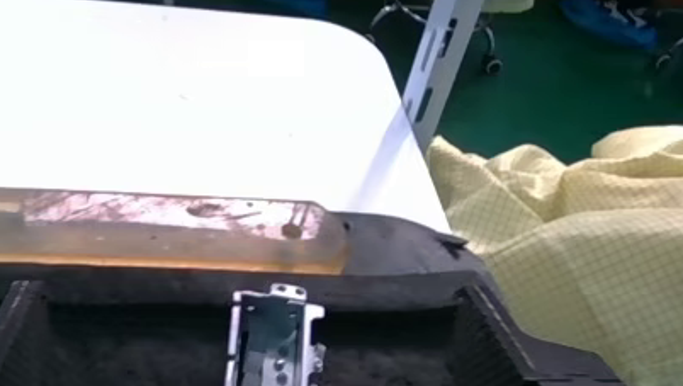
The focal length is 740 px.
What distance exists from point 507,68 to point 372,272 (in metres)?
2.108

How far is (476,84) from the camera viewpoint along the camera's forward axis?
225.7cm

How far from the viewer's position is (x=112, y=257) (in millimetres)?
308

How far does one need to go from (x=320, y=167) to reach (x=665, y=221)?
0.185 m

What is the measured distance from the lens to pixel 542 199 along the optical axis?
0.530 meters

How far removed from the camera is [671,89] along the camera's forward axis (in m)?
2.522

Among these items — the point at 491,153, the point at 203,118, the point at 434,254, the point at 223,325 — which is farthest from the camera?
the point at 491,153

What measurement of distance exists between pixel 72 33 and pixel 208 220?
224 mm

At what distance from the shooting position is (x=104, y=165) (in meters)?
0.394

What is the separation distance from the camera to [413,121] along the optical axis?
0.512m

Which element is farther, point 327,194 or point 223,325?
point 327,194

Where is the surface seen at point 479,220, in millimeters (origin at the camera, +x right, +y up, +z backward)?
(83, -18, -478)

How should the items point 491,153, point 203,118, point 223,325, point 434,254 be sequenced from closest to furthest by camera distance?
point 223,325 → point 434,254 → point 203,118 → point 491,153

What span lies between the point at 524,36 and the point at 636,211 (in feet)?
7.270

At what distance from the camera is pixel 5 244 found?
29.7 centimetres

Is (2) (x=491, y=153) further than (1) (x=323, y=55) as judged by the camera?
Yes

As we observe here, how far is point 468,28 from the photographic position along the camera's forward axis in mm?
506

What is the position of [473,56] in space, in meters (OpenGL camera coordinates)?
(0.377, 0.397, -2.361)

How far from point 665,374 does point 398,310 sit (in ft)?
0.530

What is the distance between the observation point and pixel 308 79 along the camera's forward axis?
1.687 feet

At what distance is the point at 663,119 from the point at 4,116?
2.250 meters

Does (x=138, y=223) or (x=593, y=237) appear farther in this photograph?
(x=593, y=237)

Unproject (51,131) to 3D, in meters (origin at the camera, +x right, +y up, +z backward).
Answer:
(-0.164, 0.035, -0.405)
